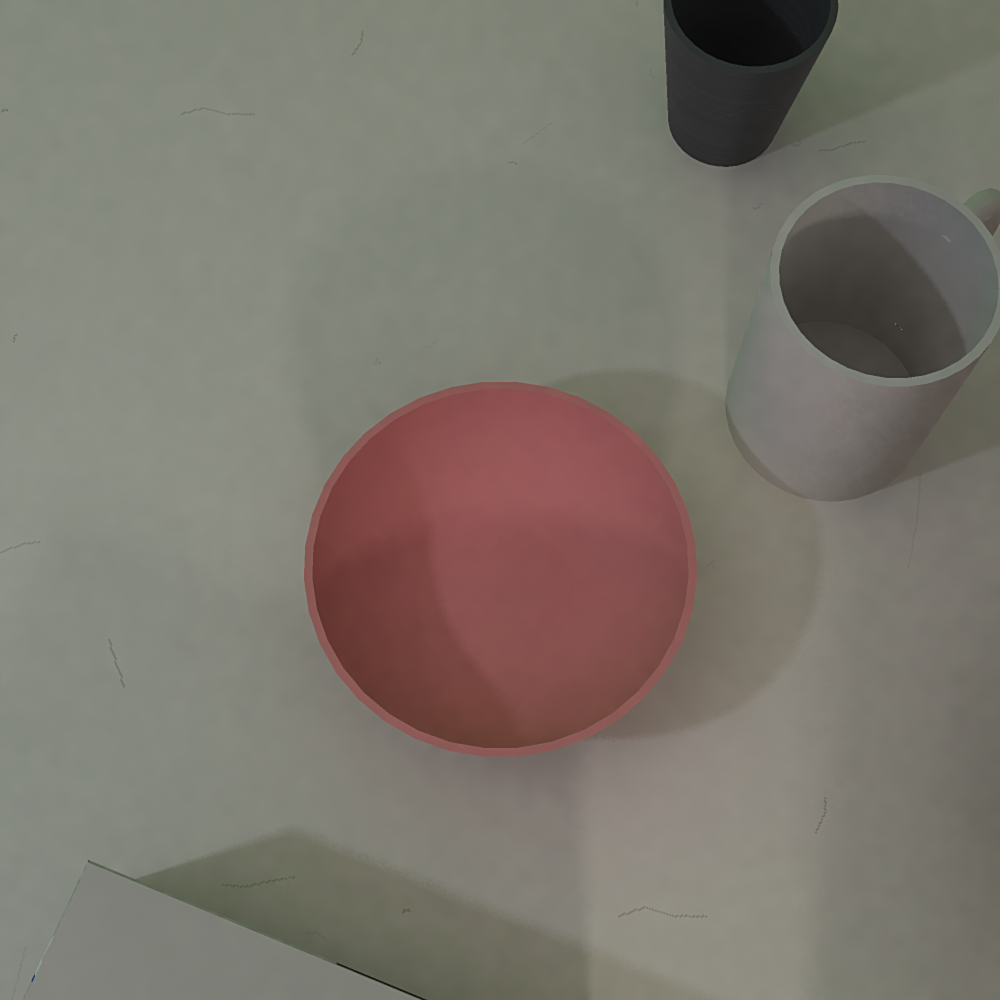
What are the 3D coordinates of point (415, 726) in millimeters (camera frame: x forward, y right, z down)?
(544, -29, 79)

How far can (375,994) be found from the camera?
49.1 cm

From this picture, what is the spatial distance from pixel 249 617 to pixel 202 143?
211 mm

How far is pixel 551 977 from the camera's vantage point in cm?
55.2

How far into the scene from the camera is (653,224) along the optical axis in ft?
2.145

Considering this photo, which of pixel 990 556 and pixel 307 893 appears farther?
pixel 990 556

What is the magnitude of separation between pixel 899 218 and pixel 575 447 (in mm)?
144

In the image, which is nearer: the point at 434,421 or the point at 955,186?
the point at 434,421

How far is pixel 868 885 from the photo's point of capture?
1.847ft

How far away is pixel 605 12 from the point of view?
0.689 m

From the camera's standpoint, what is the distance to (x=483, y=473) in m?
0.605

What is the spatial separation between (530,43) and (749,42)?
96 mm

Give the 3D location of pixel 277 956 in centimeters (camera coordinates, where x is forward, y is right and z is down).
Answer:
(49.5, -7.0, 14.4)

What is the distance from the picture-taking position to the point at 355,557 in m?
0.585

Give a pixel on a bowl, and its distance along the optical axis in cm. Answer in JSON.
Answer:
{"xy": [500, 569], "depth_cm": 59.9}

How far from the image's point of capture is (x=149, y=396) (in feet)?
2.059

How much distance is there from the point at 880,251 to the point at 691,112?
0.105m

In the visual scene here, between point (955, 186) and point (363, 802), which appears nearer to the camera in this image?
point (363, 802)
